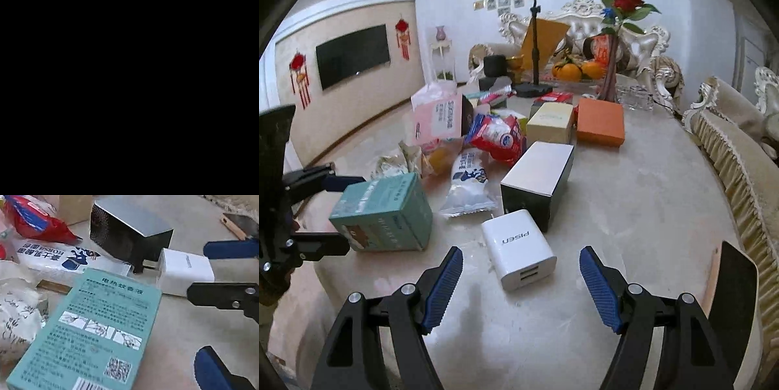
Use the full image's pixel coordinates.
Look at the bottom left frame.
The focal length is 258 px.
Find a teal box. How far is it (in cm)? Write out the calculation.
Location: (88, 348)
Edge pixels: (39, 331), (136, 376)
Apparent size = √((136 − 39)² + (376 − 331)²) = 107 px
Physical size ≈ 4.6 cm
Distance = focal length × physical size / apparent size = 258 × 4.6 / 107 = 11.1 cm
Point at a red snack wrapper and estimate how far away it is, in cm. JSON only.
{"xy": [34, 219], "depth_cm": 20.0}
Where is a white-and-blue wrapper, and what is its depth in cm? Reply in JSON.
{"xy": [63, 261], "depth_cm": 19.6}
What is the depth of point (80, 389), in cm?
9.2
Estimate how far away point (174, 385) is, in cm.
14.9
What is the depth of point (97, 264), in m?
0.20
